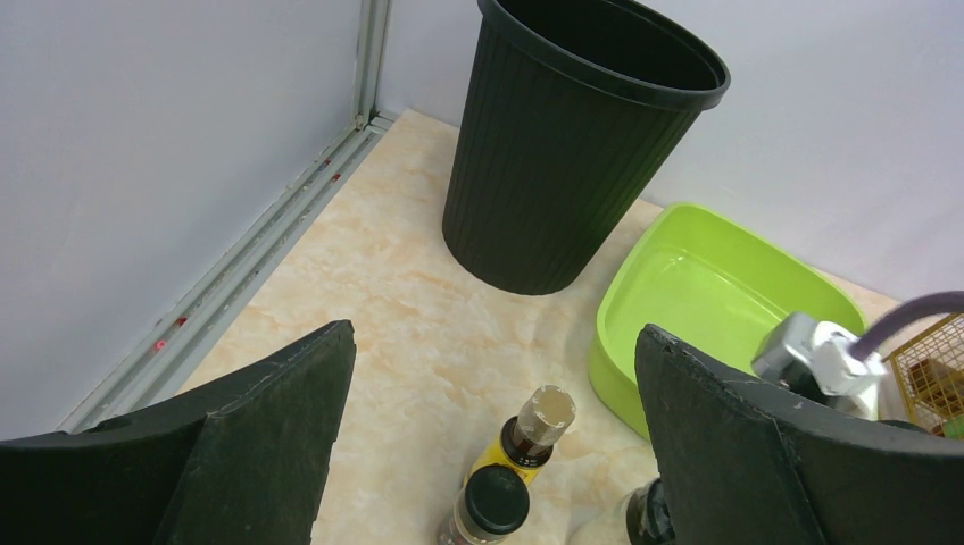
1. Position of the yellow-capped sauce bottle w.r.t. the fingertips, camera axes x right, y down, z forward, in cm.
(1.9, 9.1, 15.8)
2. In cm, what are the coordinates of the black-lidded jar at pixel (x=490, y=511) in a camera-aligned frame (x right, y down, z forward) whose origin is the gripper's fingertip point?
(0.0, 12.0, 13.6)
